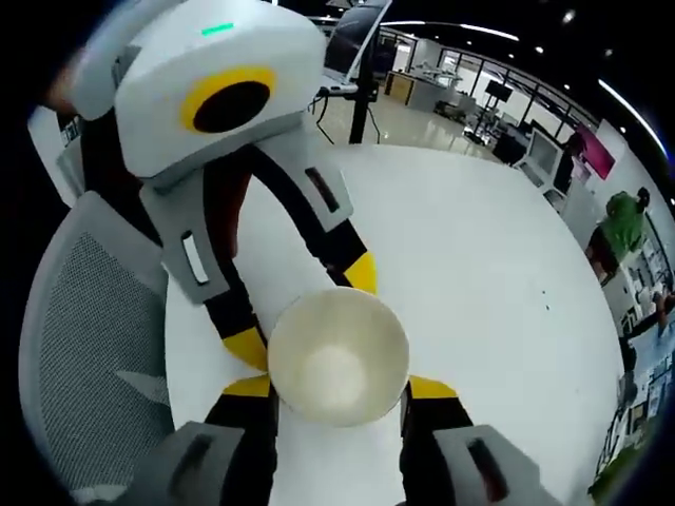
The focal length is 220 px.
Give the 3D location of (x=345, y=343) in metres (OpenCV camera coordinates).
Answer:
(0.003, 0.035, 0.102)

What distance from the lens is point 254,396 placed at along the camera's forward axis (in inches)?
3.05

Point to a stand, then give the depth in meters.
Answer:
(361, 114), 0.478 meters

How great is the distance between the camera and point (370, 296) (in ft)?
0.353

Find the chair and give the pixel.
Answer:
[84, 337]

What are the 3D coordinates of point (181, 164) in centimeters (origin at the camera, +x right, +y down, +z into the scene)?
(-6.2, -4.1, 6.4)

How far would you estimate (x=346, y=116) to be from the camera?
98.04 inches

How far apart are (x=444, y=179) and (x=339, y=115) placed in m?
2.769

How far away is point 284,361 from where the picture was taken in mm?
93

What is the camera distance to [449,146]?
2.475 m

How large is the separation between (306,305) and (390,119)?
3.479 metres

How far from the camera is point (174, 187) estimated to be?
7.3 cm

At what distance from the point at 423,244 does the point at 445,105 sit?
15.791 ft

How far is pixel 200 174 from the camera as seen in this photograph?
0.078 m

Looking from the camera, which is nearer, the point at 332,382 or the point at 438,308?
the point at 332,382

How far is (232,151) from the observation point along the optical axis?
0.082 meters

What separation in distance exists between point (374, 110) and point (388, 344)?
12.614 feet

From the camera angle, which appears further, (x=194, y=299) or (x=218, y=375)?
(x=218, y=375)
